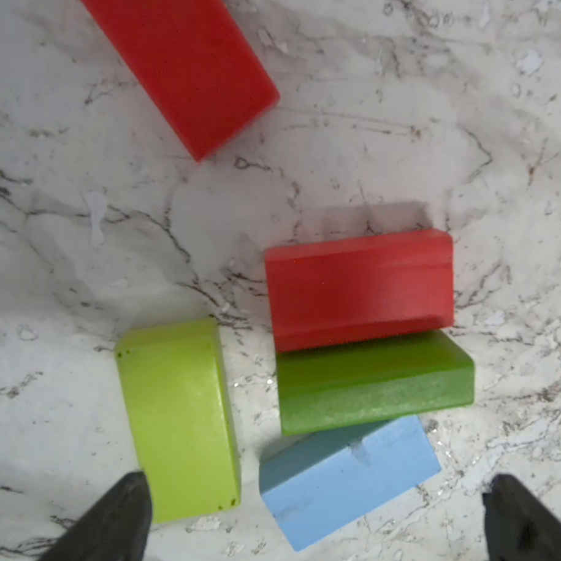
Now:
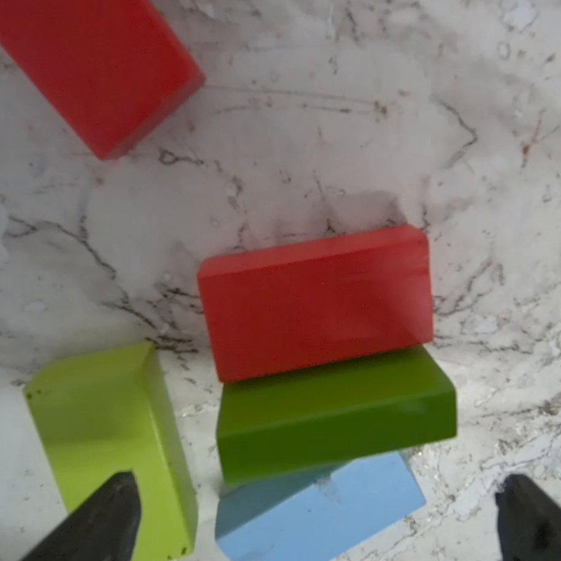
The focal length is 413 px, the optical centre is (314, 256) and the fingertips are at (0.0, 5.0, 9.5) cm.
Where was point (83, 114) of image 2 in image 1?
[187, 124]
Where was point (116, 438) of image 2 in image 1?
[177, 403]
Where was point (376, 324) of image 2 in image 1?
[405, 310]
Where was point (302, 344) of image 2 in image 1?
[342, 324]
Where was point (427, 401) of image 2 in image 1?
[447, 377]
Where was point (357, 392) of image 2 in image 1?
[391, 363]
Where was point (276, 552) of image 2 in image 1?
[311, 508]
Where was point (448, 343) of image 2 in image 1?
[462, 332]
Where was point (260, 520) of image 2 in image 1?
[300, 477]
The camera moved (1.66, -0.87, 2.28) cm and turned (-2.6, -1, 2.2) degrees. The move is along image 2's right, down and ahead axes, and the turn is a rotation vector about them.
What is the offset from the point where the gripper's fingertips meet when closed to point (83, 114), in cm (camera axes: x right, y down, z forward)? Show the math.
In image 1: (187, 124)
Lens distortion: small
Without the rotation = (187, 124) rotated by (2.6, 1, -2.2) degrees = (188, 109)
Disparity in x = 188 - 83 = 105 px
Pixels from centre = 188 - 314 = -126 px
Depth = (focal length * move right - pixels from centre * move ahead) / disparity = (413 * 1.66 - (-126) * 2.28) / 105 = (685.58 - (-287.28)) / 105 = 972.86 / 105 = 9.3 cm
Right of the camera ≈ -5.2 cm
Down from the camera ≈ -3.0 cm
Offset = (right, down, depth) - fingertips = (-5.2, -3.0, 9.3) - (0.0, 5.0, 9.5) = (-5.2, -8.0, -0.2) cm
Between the fingers? no
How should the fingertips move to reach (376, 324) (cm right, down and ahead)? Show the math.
In image 1: (405, 310)
Lens distortion: small
Without the rotation = (405, 310) rotated by (2.6, 1, -2.2) degrees = (414, 288)
Disparity in x = 414 - 376 = 38 px
Pixels from centre = 414 - 314 = 100 px
Depth = (focal length * move right - pixels from centre * move ahead) / disparity = (413 * 1.66 - 100 * 2.28) / 38 = (685.58 - 228) / 38 = 457.58 / 38 = 12.0 cm
Right of the camera = (x - centre x) * depth / focal length = (376 - 314) * 12.0 / 413 = 1.8 cm
Down from the camera = (y - centre y) * depth / focal length = (324 - 256) * 12.0 / 413 = 2.0 cm
Offset = (right, down, depth) - fingertips = (1.8, 2.0, 12.0) - (0.0, 5.0, 9.5) = (1.8, -3.0, 2.5) cm
Between the fingers? no
